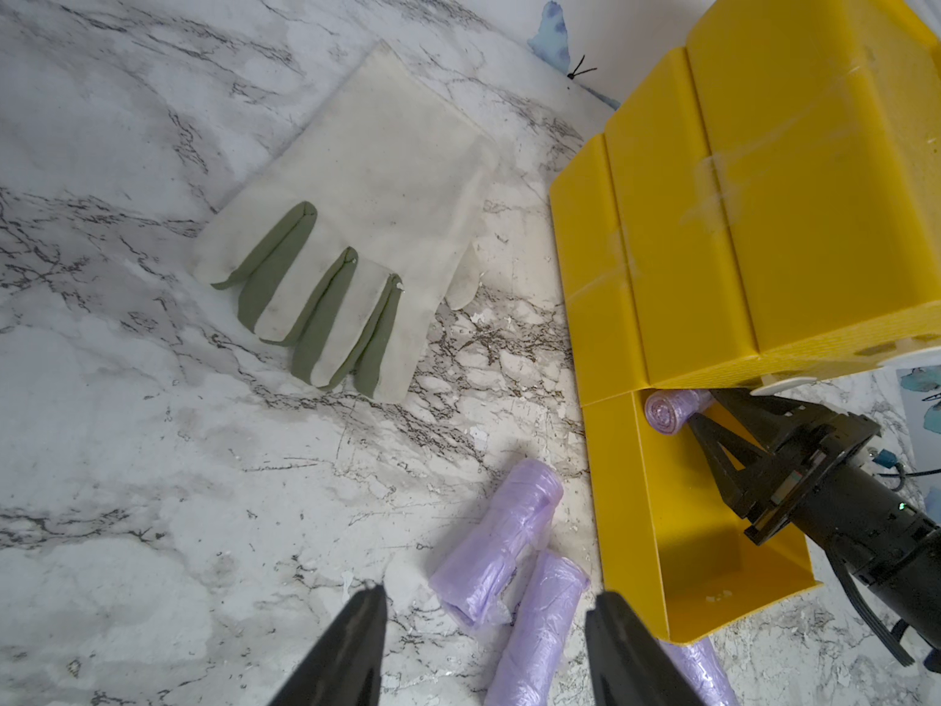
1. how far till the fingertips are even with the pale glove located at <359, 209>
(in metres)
Approximately 0.251m.
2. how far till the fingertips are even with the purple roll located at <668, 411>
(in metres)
Approximately 0.242m.
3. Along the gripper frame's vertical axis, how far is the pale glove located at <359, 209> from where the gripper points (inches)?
Go 2.1in up.
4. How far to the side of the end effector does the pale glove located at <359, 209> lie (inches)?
Around 3.5in to the left.
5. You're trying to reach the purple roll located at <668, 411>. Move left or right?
Right, that's it.
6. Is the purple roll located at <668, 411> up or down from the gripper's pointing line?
It's down.
